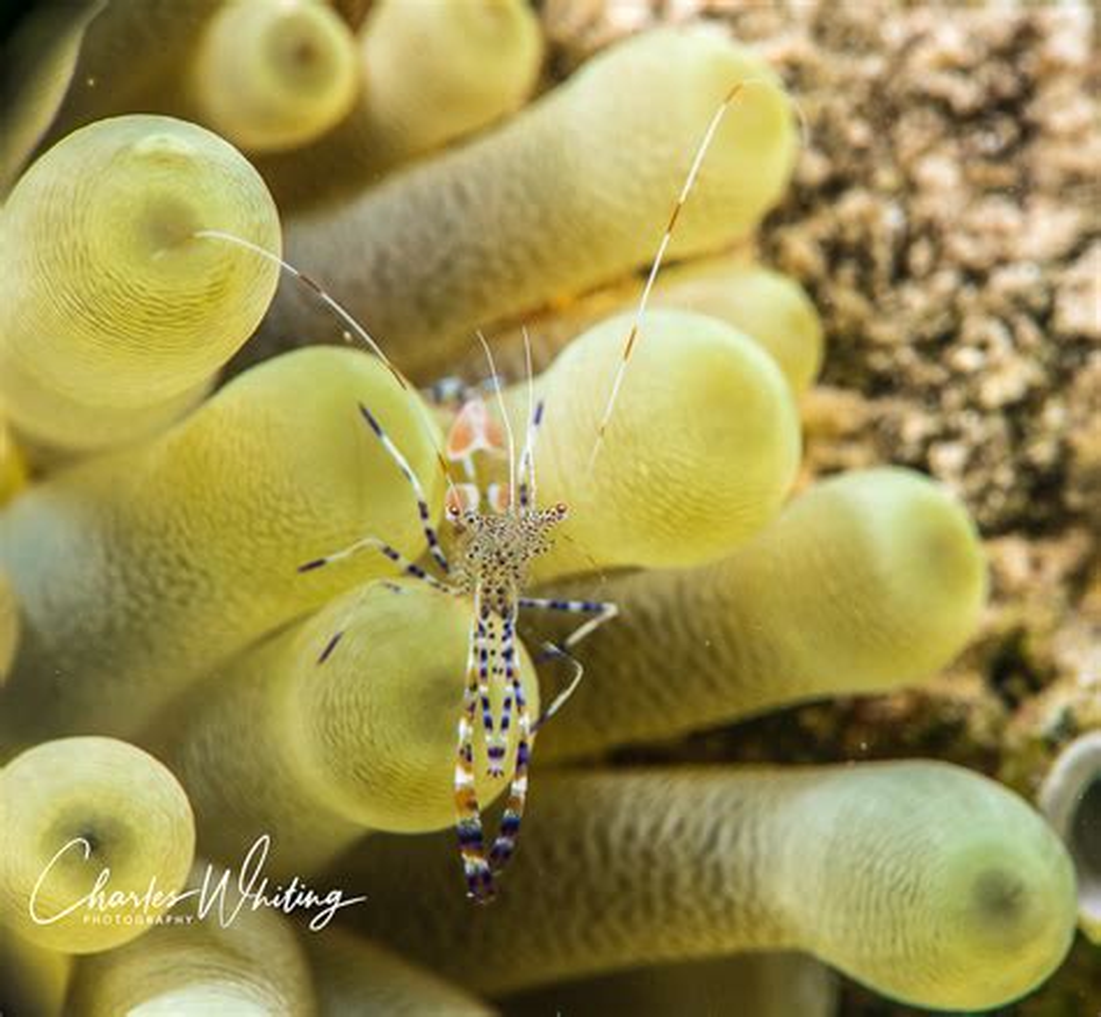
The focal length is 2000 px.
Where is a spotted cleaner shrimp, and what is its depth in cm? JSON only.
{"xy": [493, 560], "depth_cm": 7.7}
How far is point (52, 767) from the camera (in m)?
0.06
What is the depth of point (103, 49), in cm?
7.5
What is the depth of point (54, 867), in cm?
6.2
